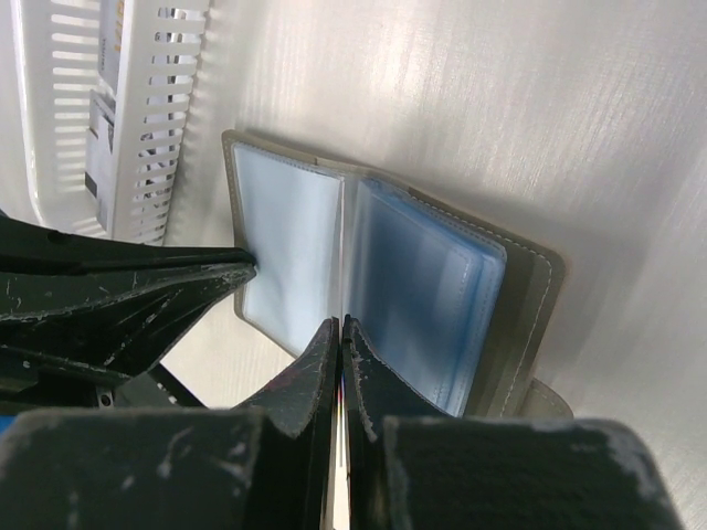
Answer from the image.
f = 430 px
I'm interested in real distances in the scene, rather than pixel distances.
the spot at pixel (52, 202) → the spot at pixel (193, 267) length: 0.18 metres.
the spot at pixel (641, 258)/the spot at pixel (319, 36) closer to camera: The spot at pixel (641, 258).
the spot at pixel (193, 267) distance to camera: 0.20 metres.
proximity winner the spot at pixel (630, 195) vs the spot at pixel (52, 202): The spot at pixel (630, 195).
camera-nearest of the spot at pixel (472, 212) and the spot at pixel (256, 382): The spot at pixel (472, 212).
